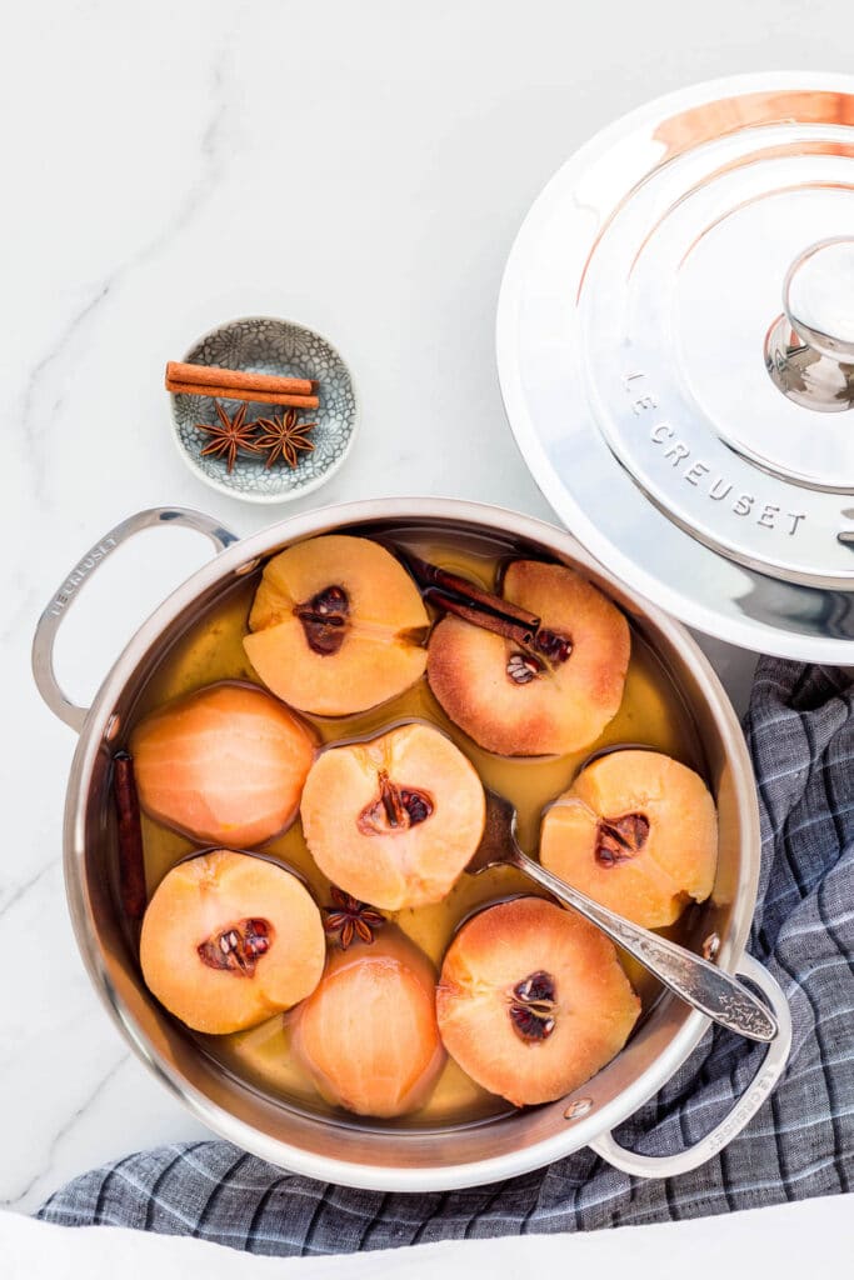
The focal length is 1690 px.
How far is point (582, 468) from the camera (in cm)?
65.1
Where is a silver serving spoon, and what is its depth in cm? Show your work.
Position in the image: (630, 935)
Edge pixels: (484, 830), (774, 1036)
Size in pixels = √((774 - 484)² + (1036 - 830)²) = 356 px
True size ≈ 14.3 cm
Distance from the camera = focal length · true size / size in pixels = 1690 · 14.3 / 356 = 67.9 cm
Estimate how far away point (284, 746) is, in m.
0.713
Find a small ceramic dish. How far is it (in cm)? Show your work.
Position in the image: (283, 361)
Edge pixels: (256, 500), (280, 320)
Size in pixels = √((280 - 256)² + (500 - 320)²) = 182 px
True size ≈ 7.9 cm
Distance from the camera = focal length · true size / size in pixels = 1690 · 7.9 / 182 = 73.4 cm
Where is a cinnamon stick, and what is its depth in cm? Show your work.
Position in the image: (128, 838)
Edge pixels: (121, 751), (136, 920)
Size in pixels = √((136 - 121)² + (920 - 751)²) = 170 px
True size ≈ 7.2 cm
Distance from the camera = focal length · true size / size in pixels = 1690 · 7.2 / 170 = 71.6 cm
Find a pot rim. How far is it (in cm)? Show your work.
Position in the image: (175, 1076)
Edge pixels: (304, 514), (488, 1179)
Size in pixels = √((488 - 304)² + (1179 - 514)²) = 690 px
True size ≈ 28.2 cm
Distance from the camera = focal length · true size / size in pixels = 1690 · 28.2 / 690 = 69.1 cm
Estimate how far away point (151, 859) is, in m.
0.728
